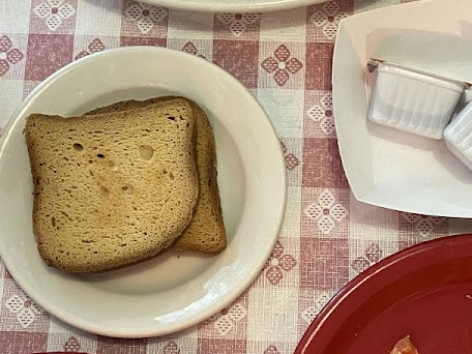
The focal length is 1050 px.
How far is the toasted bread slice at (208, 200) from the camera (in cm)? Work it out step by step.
Opposite edges: (128, 103), (215, 254)
Actual size ≈ 9.7 cm
Apparent size = √((215 − 128)² + (254 − 103)²) = 174 px
Distance = focal length × actual size ÷ apparent size = 1050 × 9.7 ÷ 174 = 58.5 cm
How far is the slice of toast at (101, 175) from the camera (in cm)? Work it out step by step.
Opposite edges: (109, 106), (108, 271)
Actual size ≈ 9.1 cm
Apparent size = √((109 − 108)² + (271 − 106)²) = 165 px
Distance = focal length × actual size ÷ apparent size = 1050 × 9.1 ÷ 165 = 57.9 cm
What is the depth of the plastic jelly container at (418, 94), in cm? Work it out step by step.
Opposite edges: (368, 65), (468, 90)
Actual size ≈ 5.9 cm
Apparent size = √((468 − 368)² + (90 − 65)²) = 103 px
Distance = focal length × actual size ÷ apparent size = 1050 × 5.9 ÷ 103 = 60.1 cm
